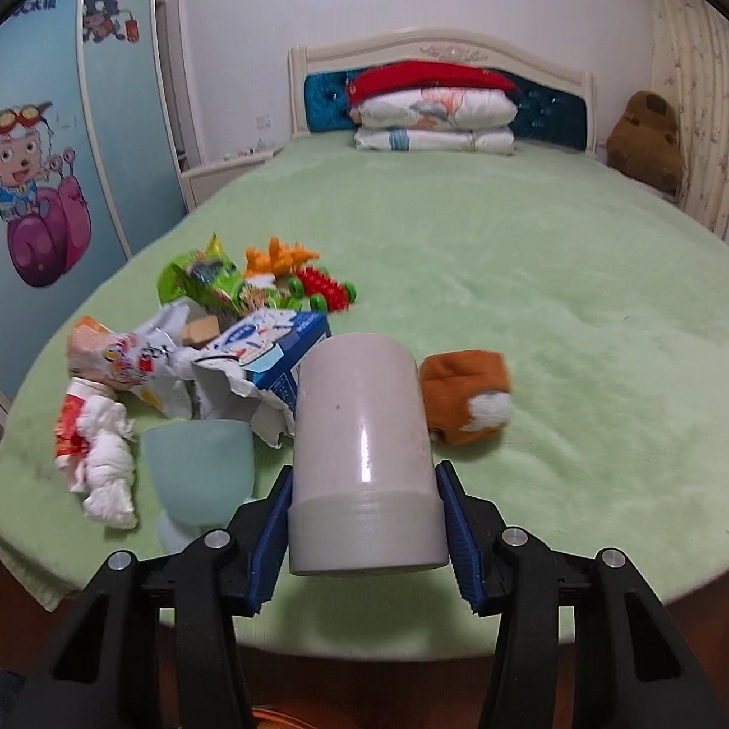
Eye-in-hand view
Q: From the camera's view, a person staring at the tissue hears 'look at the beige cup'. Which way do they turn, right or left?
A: Right.
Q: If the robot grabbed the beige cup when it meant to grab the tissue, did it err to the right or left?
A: Right.
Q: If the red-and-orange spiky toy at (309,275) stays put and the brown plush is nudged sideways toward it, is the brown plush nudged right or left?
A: Left.
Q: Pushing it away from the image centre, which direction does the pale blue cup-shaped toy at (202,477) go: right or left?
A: Left.
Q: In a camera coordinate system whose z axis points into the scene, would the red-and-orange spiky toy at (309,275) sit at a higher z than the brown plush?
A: Yes.
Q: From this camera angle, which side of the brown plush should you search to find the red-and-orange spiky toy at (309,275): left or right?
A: Left.
